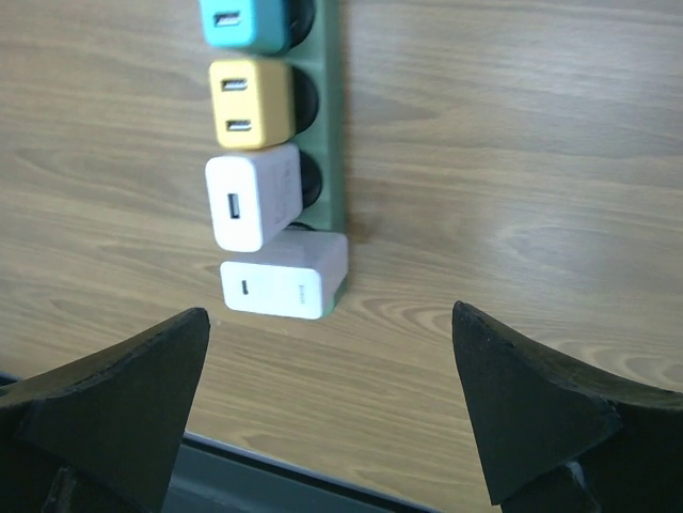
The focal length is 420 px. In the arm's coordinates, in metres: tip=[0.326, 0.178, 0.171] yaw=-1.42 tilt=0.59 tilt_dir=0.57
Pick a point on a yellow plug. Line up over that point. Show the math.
Yellow plug: pixel (252, 93)
Where the gripper would land: (392, 219)
Offset right in the image ≈ -0.052 m
Offset up in the image ≈ 0.076 m
Image right, in the arm's axes = (cos(yaw), sin(yaw)) = (cos(-1.42), sin(-1.42)) = (0.150, -0.989)
Image up, in the arm's axes = (-sin(yaw), cos(yaw)) = (0.989, 0.150)
Move = offset right · image right + offset up · image up = -0.052 · (0.150, -0.989) + 0.076 · (0.989, 0.150) = (0.067, 0.063) m
Goal = tip + move = (0.326, 0.178) + (0.067, 0.063) = (0.393, 0.241) m
Distance to move = √(0.067² + 0.063²) = 0.092 m
Already lined up (within 0.02 m)? 0.092 ≥ 0.02, so no
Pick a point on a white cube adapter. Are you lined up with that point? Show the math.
White cube adapter: pixel (254, 186)
Where the gripper would land: (392, 219)
Offset right in the image ≈ -0.049 m
Offset up in the image ≈ 0.035 m
Image right, in the arm's axes = (cos(yaw), sin(yaw)) = (cos(-1.42), sin(-1.42)) = (0.150, -0.989)
Image up, in the arm's axes = (-sin(yaw), cos(yaw)) = (0.989, 0.150)
Move = offset right · image right + offset up · image up = -0.049 · (0.150, -0.989) + 0.035 · (0.989, 0.150) = (0.027, 0.054) m
Goal = tip + move = (0.326, 0.178) + (0.027, 0.054) = (0.353, 0.232) m
Distance to move = √(0.027² + 0.054²) = 0.060 m
Lined up (within 0.02 m)? 0.060 ≥ 0.02, so no
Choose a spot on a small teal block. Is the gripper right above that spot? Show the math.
Small teal block: pixel (254, 27)
Where the gripper would land: (392, 219)
Offset right in the image ≈ -0.049 m
Offset up in the image ≈ 0.103 m
Image right, in the arm's axes = (cos(yaw), sin(yaw)) = (cos(-1.42), sin(-1.42)) = (0.150, -0.989)
Image up, in the arm's axes = (-sin(yaw), cos(yaw)) = (0.989, 0.150)
Move = offset right · image right + offset up · image up = -0.049 · (0.150, -0.989) + 0.103 · (0.989, 0.150) = (0.095, 0.064) m
Goal = tip + move = (0.326, 0.178) + (0.095, 0.064) = (0.421, 0.242) m
Distance to move = √(0.095² + 0.064²) = 0.115 m
Lined up (within 0.02 m)? 0.115 ≥ 0.02, so no
